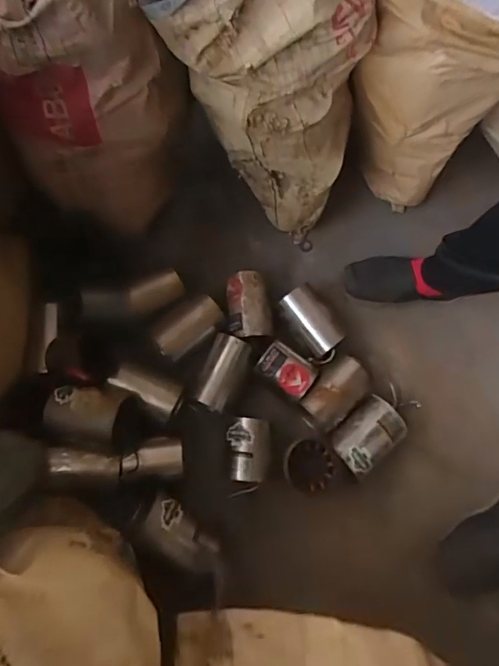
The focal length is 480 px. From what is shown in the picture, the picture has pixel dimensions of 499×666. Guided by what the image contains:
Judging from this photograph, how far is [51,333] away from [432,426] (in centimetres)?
76.0

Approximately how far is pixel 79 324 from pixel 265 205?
0.456 meters

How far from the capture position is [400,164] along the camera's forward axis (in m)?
0.986

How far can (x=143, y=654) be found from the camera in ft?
1.821

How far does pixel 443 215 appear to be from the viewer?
109.1cm

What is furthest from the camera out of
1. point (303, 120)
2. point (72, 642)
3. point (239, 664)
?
point (303, 120)

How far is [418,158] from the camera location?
0.963 metres

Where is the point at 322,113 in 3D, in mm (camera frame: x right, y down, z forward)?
(126, -377, 777)

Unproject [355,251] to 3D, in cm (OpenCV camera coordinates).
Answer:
(24.5, -19.4, 109.9)

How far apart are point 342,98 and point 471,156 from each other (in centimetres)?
35.3

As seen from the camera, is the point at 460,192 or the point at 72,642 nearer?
the point at 72,642

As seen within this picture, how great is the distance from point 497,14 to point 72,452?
3.080ft

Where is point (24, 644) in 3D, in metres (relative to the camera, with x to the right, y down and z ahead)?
(-0.199, 0.268, 0.474)

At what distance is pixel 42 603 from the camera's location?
1.625 ft

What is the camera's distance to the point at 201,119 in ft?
2.821

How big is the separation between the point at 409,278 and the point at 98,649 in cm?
78.7

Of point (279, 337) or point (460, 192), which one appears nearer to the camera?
point (279, 337)

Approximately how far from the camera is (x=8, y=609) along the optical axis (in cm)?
47.2

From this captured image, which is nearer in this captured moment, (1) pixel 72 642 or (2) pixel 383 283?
(1) pixel 72 642

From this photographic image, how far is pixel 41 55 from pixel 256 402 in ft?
2.368

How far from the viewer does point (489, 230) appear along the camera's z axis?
769 millimetres

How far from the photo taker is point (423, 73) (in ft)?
2.548

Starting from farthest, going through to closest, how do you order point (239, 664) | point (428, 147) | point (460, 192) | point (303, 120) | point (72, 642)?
point (460, 192) → point (428, 147) → point (303, 120) → point (239, 664) → point (72, 642)
